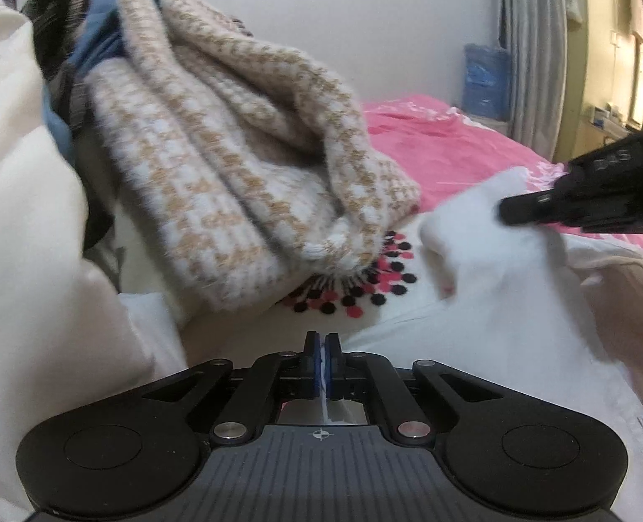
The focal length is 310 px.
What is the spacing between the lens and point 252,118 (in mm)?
155

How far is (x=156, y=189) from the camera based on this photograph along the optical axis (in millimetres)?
95

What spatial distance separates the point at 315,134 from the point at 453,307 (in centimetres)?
13.4

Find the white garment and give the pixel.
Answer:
(487, 326)

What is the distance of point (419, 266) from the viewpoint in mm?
215

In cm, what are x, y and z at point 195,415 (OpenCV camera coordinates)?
(-3.1, 3.7, 6.4)

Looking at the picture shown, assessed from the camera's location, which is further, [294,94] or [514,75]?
[514,75]

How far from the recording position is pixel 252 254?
11.2 centimetres

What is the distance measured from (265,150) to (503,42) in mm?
1592

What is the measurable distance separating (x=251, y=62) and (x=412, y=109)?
0.581 meters

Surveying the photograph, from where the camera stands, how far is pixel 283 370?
9.3 cm

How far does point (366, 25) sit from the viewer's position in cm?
107.2

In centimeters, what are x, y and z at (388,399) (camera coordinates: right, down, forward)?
(1.7, 3.4, 6.9)

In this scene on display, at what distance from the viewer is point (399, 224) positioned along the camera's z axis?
25.9cm

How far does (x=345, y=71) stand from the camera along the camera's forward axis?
121.2cm

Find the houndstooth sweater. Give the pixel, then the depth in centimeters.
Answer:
[238,180], 12.0 centimeters

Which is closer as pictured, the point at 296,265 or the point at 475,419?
the point at 475,419

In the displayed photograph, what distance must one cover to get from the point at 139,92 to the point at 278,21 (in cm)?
134.5

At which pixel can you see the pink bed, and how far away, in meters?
[445,151], 0.398 meters

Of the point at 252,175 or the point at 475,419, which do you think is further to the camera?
the point at 252,175
